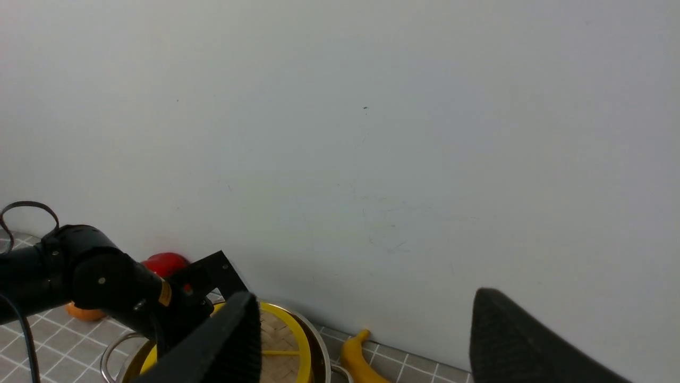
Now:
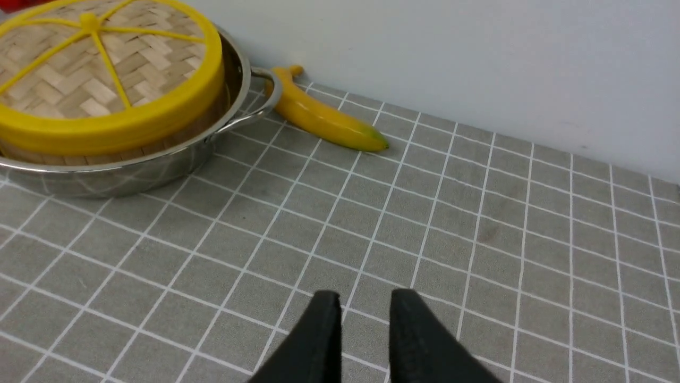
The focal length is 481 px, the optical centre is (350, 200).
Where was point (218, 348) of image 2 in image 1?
out of view
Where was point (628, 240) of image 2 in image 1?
out of view
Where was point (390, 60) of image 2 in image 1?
[440, 336]
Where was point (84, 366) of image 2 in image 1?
out of view
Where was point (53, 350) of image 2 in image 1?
out of view
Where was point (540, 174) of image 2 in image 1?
out of view
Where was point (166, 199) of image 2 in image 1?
out of view
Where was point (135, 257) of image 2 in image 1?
out of view
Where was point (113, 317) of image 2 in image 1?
out of view
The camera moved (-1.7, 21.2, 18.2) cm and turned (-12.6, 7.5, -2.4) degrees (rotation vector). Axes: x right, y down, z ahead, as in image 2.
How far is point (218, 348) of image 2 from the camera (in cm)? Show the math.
Match in image 1: out of view, so can't triangulate
Depth ≈ 37.8 cm
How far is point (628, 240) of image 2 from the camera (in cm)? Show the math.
Match in image 1: out of view, so can't triangulate
Depth ≈ 50.6 cm
